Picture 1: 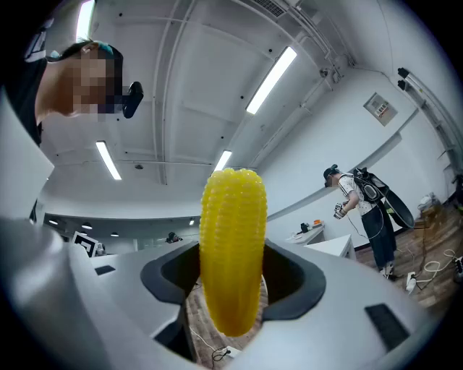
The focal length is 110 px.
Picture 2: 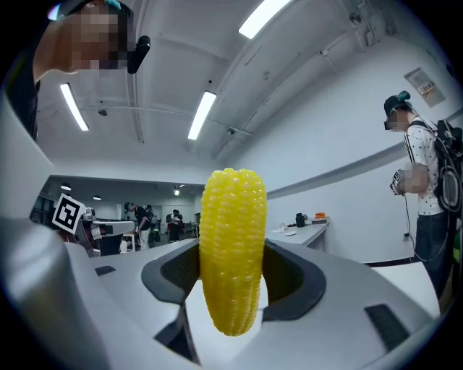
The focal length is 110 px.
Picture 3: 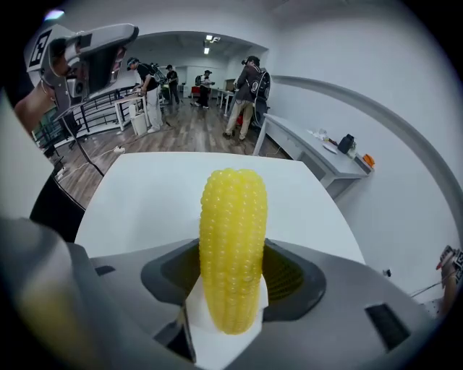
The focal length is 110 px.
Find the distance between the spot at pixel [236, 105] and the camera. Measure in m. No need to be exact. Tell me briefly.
Depth: 1.6 metres.
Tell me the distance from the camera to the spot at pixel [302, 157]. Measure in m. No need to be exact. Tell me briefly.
That's 1.6 metres.
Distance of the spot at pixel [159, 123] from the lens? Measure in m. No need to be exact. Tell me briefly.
It's 2.0 metres away.
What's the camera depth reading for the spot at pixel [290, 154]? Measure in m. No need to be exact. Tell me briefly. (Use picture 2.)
1.9 metres.
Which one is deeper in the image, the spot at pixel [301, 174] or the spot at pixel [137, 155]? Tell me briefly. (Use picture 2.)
The spot at pixel [137, 155] is farther.
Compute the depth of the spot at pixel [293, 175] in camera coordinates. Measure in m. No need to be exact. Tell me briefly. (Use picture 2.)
Around 1.8 metres.
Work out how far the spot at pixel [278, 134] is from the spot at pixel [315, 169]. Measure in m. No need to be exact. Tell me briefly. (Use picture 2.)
roughly 1.1 metres
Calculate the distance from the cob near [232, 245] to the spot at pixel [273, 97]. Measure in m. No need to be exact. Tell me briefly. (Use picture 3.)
Around 3.2 metres.
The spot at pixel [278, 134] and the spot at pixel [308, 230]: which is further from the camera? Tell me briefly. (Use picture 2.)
The spot at pixel [278, 134] is more distant.
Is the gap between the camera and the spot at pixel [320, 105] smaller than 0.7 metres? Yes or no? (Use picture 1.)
no
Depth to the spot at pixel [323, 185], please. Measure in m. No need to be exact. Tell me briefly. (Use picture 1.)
Roughly 1.9 metres.
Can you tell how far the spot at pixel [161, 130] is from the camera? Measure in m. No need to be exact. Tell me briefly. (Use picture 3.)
Around 2.0 metres.
